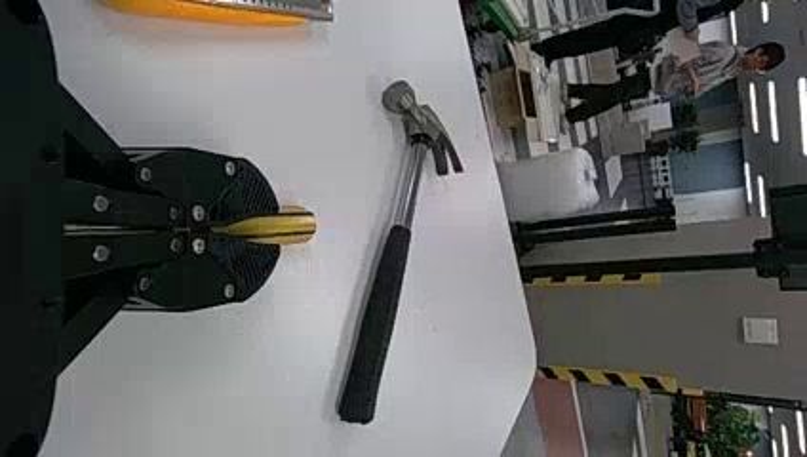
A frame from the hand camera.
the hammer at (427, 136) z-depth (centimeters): 34.3
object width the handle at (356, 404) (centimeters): 2.0
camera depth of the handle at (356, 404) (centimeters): 25.1
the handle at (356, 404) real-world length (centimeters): 13.2
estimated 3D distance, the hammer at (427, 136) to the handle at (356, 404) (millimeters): 210
